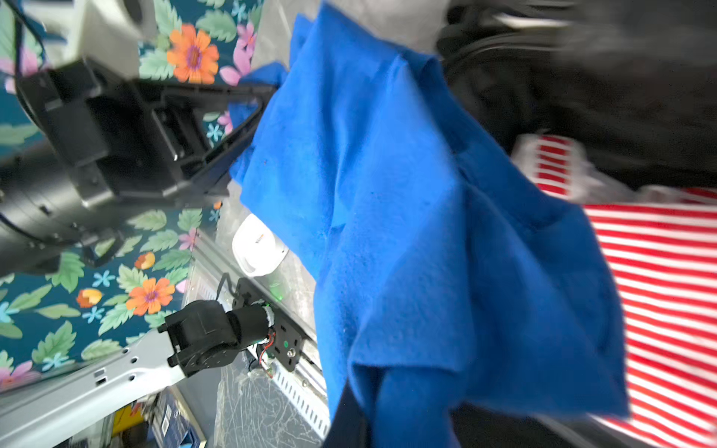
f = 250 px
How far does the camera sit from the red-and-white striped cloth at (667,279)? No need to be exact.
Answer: 170 mm.
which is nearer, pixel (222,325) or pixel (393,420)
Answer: Pixel (393,420).
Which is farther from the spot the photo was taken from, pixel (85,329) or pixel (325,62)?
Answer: Pixel (85,329).
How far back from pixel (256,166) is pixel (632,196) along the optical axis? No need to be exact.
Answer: 39 mm.
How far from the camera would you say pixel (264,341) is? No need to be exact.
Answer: 445 mm.
